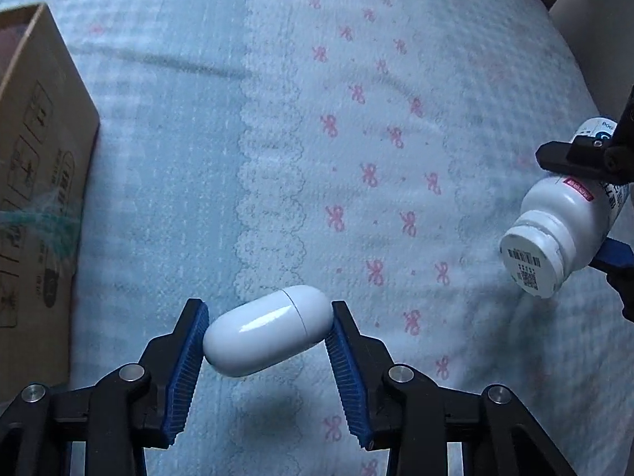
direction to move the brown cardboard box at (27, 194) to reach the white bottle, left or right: right
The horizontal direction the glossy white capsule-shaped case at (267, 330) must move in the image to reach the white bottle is right.
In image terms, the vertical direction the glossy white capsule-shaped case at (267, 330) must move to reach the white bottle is up.
